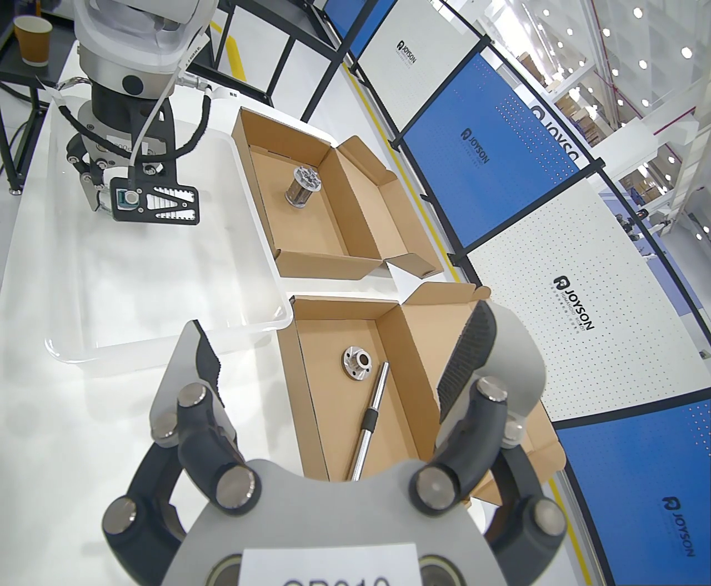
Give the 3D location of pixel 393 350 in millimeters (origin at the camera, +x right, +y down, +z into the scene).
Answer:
(77, 107, 454)

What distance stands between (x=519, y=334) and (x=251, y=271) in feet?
1.12

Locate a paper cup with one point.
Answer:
(30,30)

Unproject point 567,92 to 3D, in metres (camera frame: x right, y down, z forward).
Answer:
(2.958, -2.626, 3.298)

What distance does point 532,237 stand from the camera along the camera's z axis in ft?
6.27

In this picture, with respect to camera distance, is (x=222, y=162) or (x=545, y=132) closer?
(x=222, y=162)

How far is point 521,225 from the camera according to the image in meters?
1.98

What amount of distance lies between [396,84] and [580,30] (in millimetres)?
2570

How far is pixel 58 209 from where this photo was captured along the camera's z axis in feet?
0.95

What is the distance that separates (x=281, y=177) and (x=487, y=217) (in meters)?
2.08

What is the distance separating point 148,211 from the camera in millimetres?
235

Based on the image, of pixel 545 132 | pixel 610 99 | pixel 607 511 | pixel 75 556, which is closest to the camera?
pixel 75 556

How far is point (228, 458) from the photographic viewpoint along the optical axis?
6.3 centimetres

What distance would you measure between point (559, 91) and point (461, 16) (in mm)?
2489

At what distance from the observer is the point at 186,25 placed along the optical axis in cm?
20.7

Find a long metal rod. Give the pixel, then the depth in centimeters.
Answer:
[368, 420], 37.1 centimeters

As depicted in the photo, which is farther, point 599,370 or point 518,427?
point 599,370

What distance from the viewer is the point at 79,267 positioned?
281 millimetres

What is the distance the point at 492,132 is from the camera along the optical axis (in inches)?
80.69

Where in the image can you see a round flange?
(356, 364)
